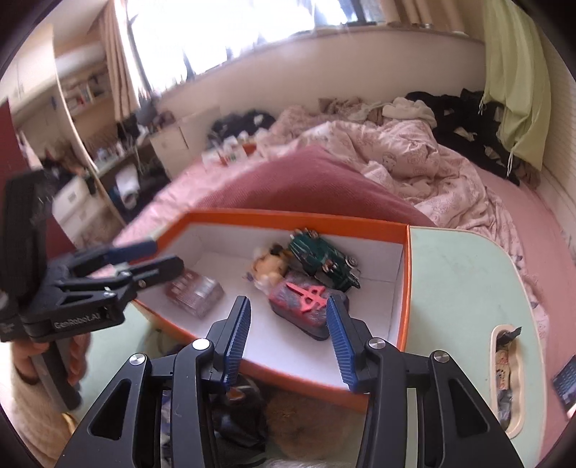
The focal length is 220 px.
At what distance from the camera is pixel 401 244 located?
0.160m

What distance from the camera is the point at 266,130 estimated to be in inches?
42.44

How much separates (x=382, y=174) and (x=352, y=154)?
0.403 feet

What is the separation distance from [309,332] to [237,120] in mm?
1441

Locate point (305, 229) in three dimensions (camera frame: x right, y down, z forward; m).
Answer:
(0.015, -0.013, 0.191)

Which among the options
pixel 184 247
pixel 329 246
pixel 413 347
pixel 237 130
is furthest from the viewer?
pixel 237 130

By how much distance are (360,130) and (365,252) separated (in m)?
0.499

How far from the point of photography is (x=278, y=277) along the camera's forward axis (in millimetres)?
191

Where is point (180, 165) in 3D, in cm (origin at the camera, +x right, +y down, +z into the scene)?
(-74.6, -55.2, 134.0)

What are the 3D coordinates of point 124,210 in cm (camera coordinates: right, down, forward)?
(-134.9, -28.2, 144.9)

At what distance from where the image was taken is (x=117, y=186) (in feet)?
4.702

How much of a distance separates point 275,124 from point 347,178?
3.101ft

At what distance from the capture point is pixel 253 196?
1.081 ft

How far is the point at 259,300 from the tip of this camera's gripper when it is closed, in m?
0.077

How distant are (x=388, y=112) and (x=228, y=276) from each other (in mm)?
974

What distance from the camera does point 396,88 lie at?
0.847m

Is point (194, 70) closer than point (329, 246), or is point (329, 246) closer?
point (329, 246)

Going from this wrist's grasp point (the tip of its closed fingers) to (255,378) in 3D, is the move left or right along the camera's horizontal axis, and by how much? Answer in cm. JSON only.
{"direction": "left", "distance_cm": 2.3}

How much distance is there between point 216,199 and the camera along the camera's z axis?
374mm

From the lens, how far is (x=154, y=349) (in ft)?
0.579

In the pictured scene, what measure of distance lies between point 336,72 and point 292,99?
0.319 metres

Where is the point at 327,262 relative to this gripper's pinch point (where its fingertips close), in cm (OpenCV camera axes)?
(3.1, -2.2, 4.8)

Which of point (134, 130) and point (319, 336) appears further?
point (134, 130)

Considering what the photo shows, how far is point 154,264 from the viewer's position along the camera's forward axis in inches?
5.37

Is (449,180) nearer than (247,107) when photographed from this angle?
Yes

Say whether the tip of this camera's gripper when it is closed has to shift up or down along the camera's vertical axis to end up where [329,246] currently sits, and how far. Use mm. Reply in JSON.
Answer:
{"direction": "up", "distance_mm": 35}

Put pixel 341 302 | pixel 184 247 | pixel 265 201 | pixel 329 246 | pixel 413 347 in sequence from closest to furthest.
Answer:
pixel 341 302 → pixel 413 347 → pixel 329 246 → pixel 184 247 → pixel 265 201
